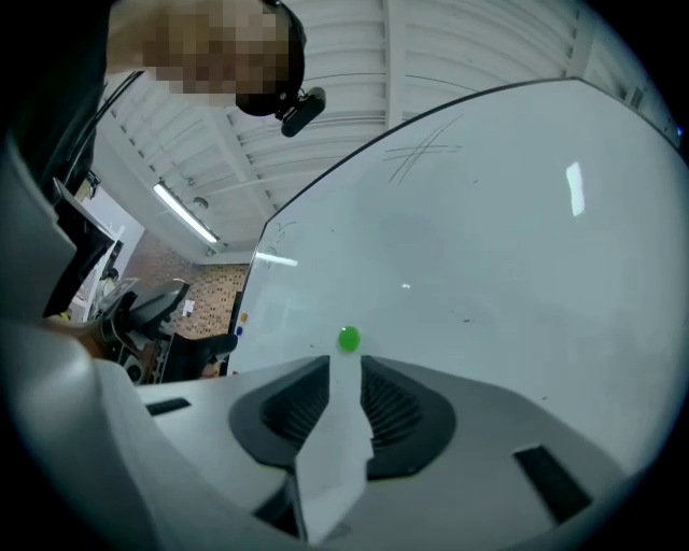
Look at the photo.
Give the depth of the point at (427, 319) relative to the camera.
Approximately 14.8 centimeters.
Which is nearer to the camera, would you say: the green magnet at (348, 339) or the point at (240, 140)?
The green magnet at (348, 339).
Tell me the distance from the camera to the point at (215, 180).
Approximately 153.2 centimeters.
Give me the depth of the point at (326, 344).
Approximately 20.9 centimeters.
What's the distance from my viewpoint to the point at (480, 304)?
Approximately 12.2 centimeters.
If you measured straight from the green magnet at (348, 339) to the point at (402, 243) with a ruler, what would you get?
Approximately 13.7 centimeters.
Find the distance between the point at (402, 243) and the camera.
Approximately 19.8 centimeters.
what depth is the point at (384, 272) at
Approximately 19.8 centimeters.
